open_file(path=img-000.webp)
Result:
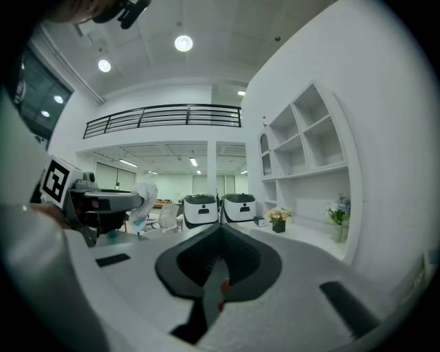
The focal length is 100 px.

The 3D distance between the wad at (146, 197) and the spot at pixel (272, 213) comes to 3 feet.
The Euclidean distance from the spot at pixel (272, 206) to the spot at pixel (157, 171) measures 20 feet.
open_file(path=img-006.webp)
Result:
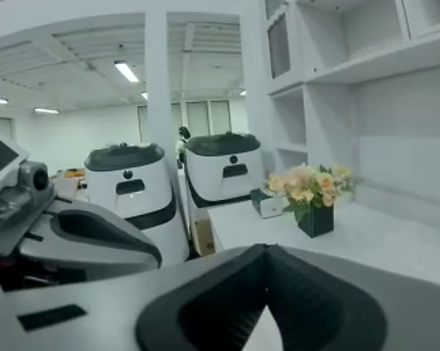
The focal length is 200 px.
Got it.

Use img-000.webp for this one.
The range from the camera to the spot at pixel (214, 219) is 5 feet.
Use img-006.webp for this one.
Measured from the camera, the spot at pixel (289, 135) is 3 feet away.
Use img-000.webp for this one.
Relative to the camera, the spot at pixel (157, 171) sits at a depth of 18 feet.
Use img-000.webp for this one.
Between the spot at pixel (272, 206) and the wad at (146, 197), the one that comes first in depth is the wad at (146, 197).
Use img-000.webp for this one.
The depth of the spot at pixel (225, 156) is 14 feet.
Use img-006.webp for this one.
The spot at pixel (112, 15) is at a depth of 6 feet.
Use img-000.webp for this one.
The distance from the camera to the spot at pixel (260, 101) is 6 feet.
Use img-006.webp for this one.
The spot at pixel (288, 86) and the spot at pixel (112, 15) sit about 7 feet from each other.
